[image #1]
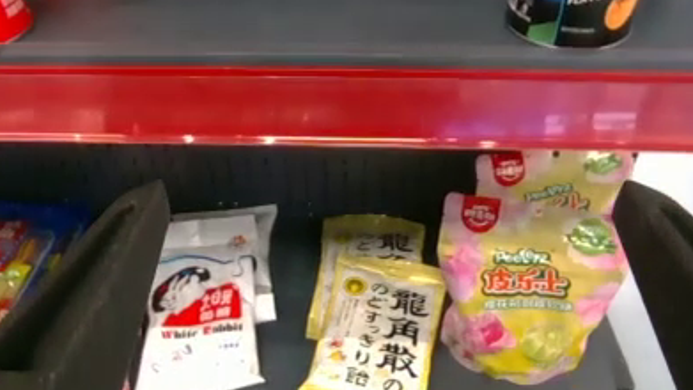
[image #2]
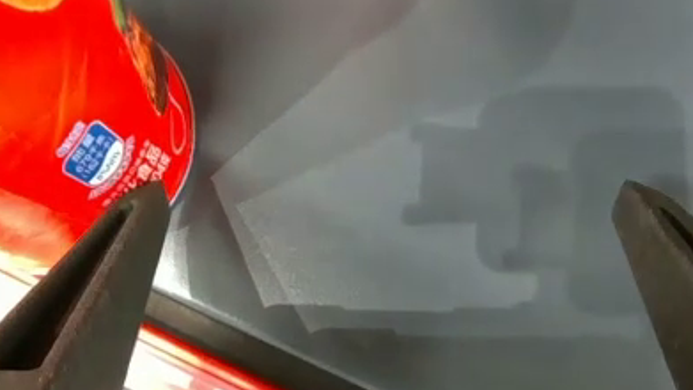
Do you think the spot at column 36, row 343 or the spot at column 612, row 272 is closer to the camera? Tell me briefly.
Going with the spot at column 36, row 343.
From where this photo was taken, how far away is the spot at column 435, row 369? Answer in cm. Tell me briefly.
13.7 cm or so.
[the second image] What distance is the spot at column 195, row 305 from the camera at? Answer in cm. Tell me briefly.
Depth: 14.1 cm.
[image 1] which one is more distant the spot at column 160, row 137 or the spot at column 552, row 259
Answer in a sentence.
It would be the spot at column 552, row 259.
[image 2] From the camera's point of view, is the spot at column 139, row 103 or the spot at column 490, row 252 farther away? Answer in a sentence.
The spot at column 490, row 252 is further.
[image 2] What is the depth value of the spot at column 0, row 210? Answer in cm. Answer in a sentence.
That's 10.5 cm.
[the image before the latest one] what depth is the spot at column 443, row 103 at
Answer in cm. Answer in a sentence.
The camera is 29.8 cm from the spot at column 443, row 103.
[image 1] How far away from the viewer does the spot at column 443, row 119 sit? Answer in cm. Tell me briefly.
About 30.1 cm.
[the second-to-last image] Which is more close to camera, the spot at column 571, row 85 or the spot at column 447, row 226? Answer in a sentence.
The spot at column 571, row 85 sits closer.
